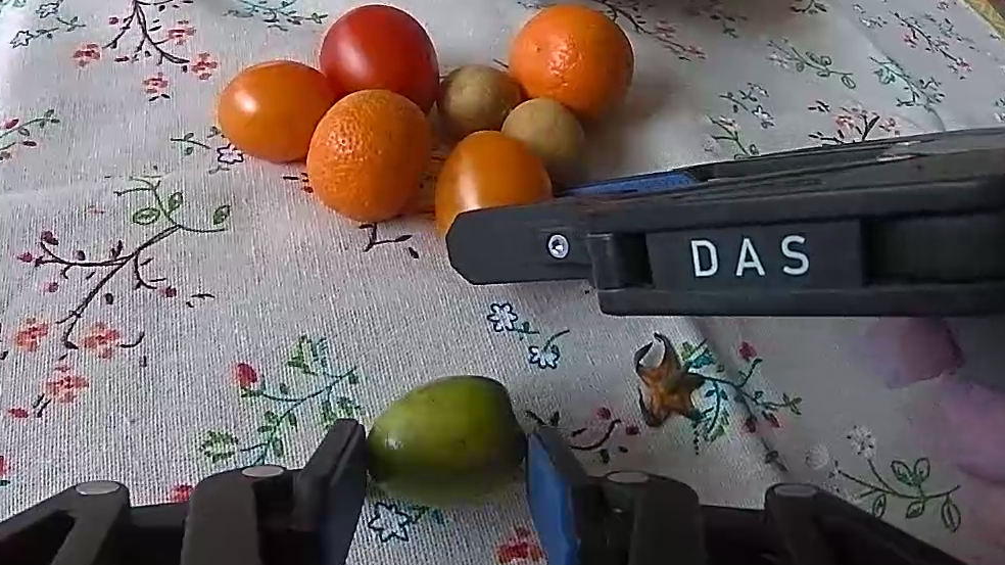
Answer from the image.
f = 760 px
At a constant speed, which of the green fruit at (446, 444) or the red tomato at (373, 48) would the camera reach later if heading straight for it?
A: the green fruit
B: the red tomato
B

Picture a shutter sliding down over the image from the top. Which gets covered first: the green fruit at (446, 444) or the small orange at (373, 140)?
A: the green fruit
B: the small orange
B

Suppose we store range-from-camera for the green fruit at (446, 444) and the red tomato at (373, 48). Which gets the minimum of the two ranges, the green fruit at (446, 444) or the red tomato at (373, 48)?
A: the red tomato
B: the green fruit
B

